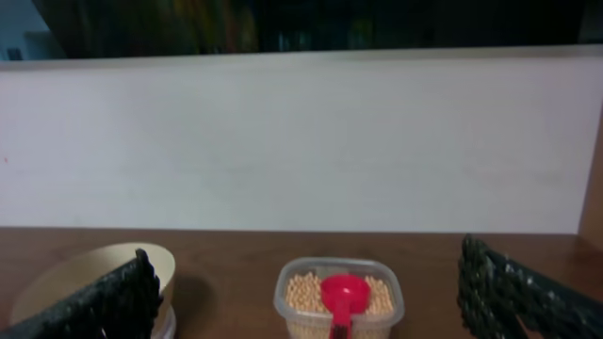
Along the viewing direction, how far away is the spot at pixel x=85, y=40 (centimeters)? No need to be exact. 60 centimeters.
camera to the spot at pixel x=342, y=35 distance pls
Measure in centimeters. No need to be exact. 57 centimeters.
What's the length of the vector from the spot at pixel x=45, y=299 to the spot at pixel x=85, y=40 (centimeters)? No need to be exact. 49 centimeters.
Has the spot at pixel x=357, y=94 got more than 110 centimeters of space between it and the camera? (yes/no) No.
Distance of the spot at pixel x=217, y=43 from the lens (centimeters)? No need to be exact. 59 centimeters.
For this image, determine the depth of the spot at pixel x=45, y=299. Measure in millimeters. 370 millimeters.
